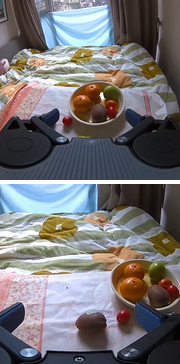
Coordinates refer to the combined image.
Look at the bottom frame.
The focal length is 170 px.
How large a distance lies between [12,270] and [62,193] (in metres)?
1.012

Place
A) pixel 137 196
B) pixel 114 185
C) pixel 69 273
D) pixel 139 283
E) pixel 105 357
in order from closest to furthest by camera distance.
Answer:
pixel 105 357
pixel 139 283
pixel 69 273
pixel 114 185
pixel 137 196

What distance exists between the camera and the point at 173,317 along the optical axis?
0.310 feet

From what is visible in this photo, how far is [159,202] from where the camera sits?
139.4cm

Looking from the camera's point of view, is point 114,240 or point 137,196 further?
point 137,196

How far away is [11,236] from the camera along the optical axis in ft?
3.397

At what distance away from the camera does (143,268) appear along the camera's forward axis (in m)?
0.463

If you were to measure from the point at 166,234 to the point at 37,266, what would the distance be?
33.35 inches

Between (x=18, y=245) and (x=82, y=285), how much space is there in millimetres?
646

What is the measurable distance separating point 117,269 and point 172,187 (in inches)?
47.43

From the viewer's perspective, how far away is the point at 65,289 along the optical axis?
45.9 centimetres

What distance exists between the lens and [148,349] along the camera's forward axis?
2.65 inches

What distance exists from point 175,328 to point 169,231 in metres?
1.518

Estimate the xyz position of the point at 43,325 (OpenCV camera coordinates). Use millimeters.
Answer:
(-104, 117, 365)

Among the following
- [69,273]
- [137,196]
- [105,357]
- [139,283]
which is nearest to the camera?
[105,357]

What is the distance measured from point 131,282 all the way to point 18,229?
3.272 ft

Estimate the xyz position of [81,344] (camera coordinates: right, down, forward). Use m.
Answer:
(-0.016, 0.146, 0.331)

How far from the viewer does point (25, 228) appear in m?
1.118

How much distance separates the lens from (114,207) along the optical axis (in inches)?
53.39

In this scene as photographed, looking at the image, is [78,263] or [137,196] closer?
[78,263]

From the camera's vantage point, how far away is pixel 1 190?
134.6 cm

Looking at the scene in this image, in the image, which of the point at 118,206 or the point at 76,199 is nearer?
the point at 118,206

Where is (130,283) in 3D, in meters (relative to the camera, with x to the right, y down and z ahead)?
(0.096, 0.023, 0.398)
